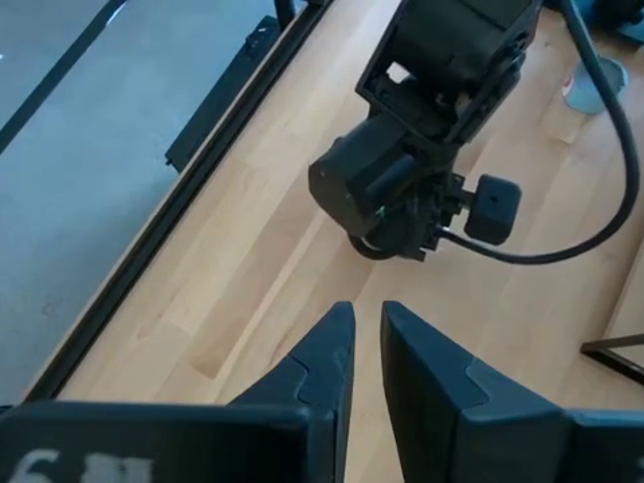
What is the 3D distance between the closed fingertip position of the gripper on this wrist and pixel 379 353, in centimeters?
38.7

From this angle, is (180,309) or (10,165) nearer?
(180,309)

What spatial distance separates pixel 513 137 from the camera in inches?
21.67

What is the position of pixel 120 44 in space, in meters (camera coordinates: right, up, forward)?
(-0.773, 0.751, 1.660)

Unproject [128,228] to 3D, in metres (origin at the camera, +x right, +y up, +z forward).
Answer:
(-0.632, 0.041, 1.415)

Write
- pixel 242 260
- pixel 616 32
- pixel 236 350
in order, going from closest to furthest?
pixel 236 350 → pixel 242 260 → pixel 616 32

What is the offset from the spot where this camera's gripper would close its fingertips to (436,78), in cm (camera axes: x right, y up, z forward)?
(5.9, 11.9, 15.5)

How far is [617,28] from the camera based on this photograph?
57.0 cm

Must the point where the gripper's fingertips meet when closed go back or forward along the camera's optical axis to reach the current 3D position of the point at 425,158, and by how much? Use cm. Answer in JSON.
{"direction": "forward", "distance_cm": 18.1}

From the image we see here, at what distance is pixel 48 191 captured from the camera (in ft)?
4.868

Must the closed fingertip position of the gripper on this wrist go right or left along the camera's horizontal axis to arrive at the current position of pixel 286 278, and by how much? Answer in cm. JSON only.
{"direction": "left", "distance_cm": 5.3}

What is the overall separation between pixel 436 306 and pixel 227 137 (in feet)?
1.100

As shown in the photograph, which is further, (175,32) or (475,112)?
(175,32)

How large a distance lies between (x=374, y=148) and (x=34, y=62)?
1.894 meters

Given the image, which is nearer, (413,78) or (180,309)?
(413,78)

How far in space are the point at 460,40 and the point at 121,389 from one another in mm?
476

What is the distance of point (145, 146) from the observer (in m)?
1.508

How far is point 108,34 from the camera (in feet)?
5.522

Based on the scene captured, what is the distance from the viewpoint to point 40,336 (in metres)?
1.329

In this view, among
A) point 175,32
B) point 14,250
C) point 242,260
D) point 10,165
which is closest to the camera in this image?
point 242,260

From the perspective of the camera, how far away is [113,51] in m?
1.652

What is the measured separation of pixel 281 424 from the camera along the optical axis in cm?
3.5

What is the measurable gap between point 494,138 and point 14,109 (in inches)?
68.94

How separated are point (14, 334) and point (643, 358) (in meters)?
1.577

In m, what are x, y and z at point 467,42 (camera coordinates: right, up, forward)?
(0.081, 0.112, 0.242)

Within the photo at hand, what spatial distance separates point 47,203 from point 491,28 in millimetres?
1601

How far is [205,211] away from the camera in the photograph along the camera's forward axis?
0.545m
